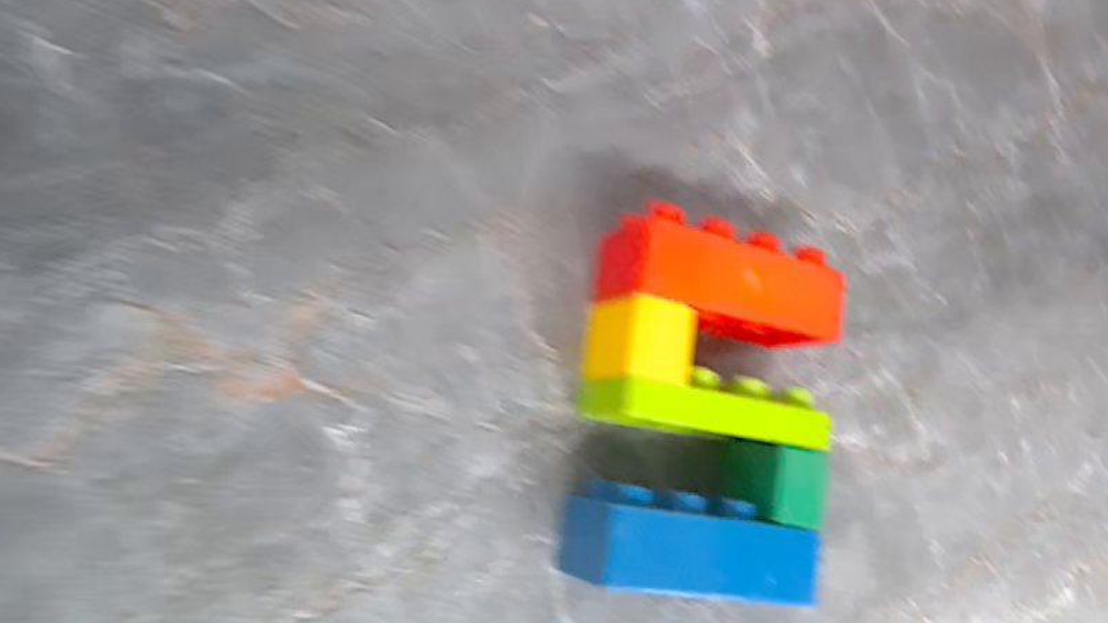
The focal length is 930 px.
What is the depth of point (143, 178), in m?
0.211
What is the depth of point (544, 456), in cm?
25.0
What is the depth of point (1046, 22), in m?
0.362
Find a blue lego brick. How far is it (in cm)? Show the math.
Location: (641, 537)
Endpoints: (563, 529), (817, 564)
Size in the image = sqrt((817 - 563)^2 + (564 - 529)^2) = 256 px
Physical size ≈ 6.9 cm
Distance from the camera = focal length * physical size / size in the image = 930 * 6.9 / 256 = 25.1 cm
